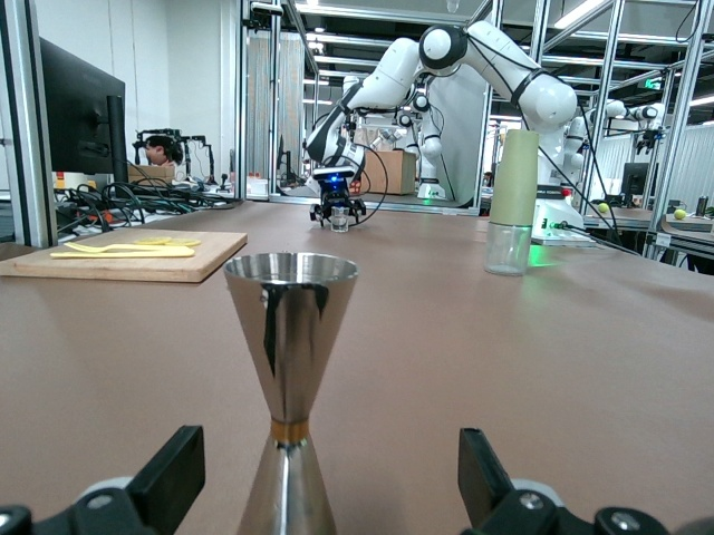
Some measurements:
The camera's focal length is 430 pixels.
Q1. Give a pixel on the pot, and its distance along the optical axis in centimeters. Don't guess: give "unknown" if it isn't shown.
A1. unknown

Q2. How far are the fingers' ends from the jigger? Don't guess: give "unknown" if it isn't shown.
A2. About 3.2 centimetres.

